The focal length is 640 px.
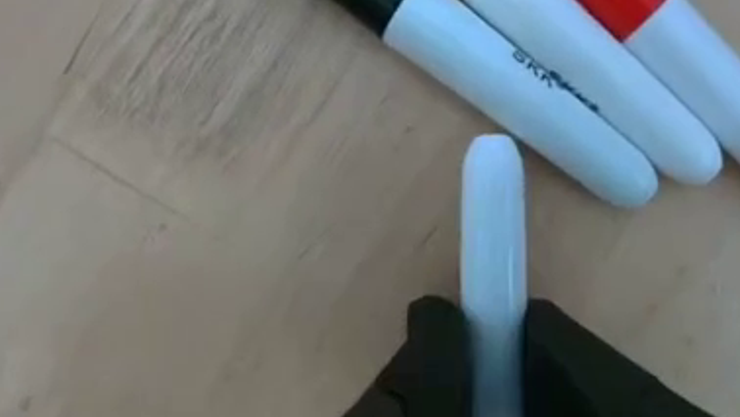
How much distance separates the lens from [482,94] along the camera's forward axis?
0.264 feet

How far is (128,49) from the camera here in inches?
3.40

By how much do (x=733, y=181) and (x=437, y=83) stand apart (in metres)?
0.045

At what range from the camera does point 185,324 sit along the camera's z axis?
89 mm

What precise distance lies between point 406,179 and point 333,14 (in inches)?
0.94

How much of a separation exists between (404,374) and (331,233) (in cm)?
2.2

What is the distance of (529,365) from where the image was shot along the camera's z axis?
87 millimetres

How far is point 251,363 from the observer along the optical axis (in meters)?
0.090

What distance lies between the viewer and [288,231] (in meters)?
0.088

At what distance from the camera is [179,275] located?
8.9 cm

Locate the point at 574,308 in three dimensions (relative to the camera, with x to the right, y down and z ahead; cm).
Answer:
(3.0, 1.4, 8.9)

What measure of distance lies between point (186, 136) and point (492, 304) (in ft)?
0.152

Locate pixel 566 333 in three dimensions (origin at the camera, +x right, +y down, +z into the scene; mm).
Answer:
(28, 18, 87)

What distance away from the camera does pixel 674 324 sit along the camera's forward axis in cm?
8.9

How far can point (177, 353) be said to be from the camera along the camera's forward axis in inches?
3.55

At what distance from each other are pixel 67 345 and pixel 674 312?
0.283 feet

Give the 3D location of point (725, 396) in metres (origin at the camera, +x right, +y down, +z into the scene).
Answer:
(0.052, 0.028, 0.088)
